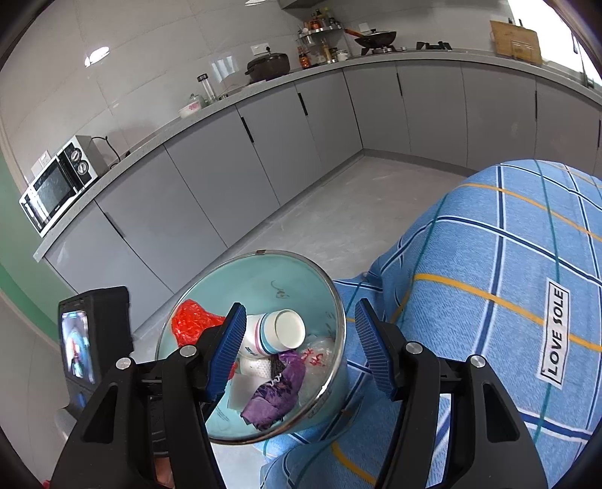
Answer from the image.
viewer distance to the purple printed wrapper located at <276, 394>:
16.8 cm
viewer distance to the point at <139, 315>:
99.4 cm
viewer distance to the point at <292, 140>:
123.1 cm
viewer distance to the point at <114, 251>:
81.9 cm
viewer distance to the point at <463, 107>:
84.0 cm
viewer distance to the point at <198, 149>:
92.5 cm
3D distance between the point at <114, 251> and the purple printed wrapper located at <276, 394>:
105.0 cm
